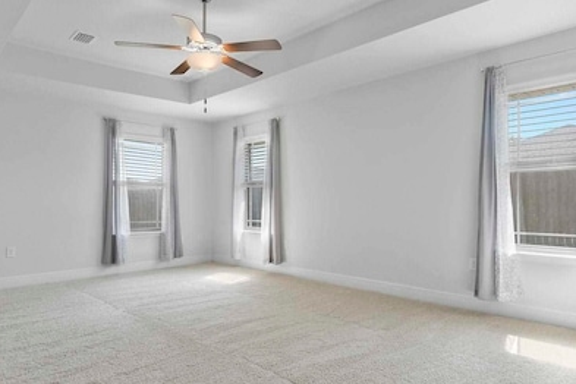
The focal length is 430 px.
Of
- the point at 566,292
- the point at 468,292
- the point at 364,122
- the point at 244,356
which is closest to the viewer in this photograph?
the point at 244,356

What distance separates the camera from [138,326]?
3843 millimetres

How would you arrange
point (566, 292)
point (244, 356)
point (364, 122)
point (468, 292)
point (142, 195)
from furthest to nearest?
point (142, 195), point (364, 122), point (468, 292), point (566, 292), point (244, 356)

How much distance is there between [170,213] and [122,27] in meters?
3.35

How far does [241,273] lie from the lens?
6.51 m

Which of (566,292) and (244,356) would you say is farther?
(566,292)

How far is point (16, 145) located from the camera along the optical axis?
19.1 feet

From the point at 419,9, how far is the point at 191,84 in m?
3.74

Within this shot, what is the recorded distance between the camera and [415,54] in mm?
4318

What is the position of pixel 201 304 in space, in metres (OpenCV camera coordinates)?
(-0.91, 1.19, 4.59)

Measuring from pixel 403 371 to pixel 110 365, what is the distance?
195 cm

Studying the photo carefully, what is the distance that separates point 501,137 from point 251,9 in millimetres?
2627

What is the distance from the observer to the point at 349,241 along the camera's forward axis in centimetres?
550

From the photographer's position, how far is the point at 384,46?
13.4 ft

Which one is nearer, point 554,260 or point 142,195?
point 554,260

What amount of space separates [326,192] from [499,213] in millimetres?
2386

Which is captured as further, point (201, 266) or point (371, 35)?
point (201, 266)

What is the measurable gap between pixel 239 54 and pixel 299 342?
3.38 m

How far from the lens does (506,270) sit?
389 cm

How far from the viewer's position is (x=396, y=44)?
4.04 meters

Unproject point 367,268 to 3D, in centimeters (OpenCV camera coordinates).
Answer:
(99, 96, 528)

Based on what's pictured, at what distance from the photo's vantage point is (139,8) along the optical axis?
404 centimetres

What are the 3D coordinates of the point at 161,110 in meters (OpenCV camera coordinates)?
(-1.91, -1.23, 6.77)
